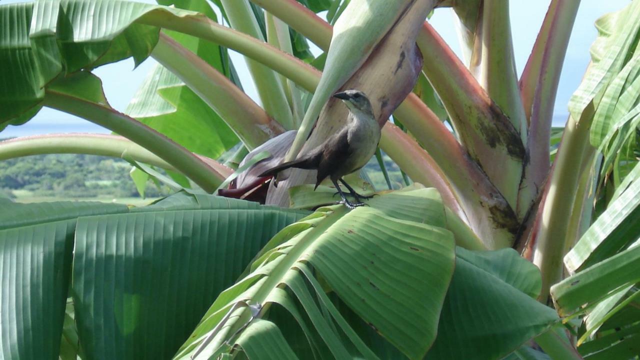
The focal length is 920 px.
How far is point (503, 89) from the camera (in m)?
1.50
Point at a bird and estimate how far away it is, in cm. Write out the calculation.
Position in the image: (342, 148)
Opposite edges: (314, 189), (370, 103)
Span in pixels = sqrt((370 - 314)^2 + (189 - 103)^2) = 103 px
Real span ≈ 14.3 cm
Depth = focal length * real span / span in pixels = 920 * 14.3 / 103 = 127.7 cm
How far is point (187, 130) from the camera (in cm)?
203.0
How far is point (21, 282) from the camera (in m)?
1.05
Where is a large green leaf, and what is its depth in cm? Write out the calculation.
Position in the image: (180, 114)
Opposite edges: (141, 86), (228, 148)
Span in pixels = sqrt((228 - 141)^2 + (148 - 86)^2) = 107 px
Real span ≈ 23.6 cm
Depth = focal length * real span / span in pixels = 920 * 23.6 / 107 = 202.9 cm
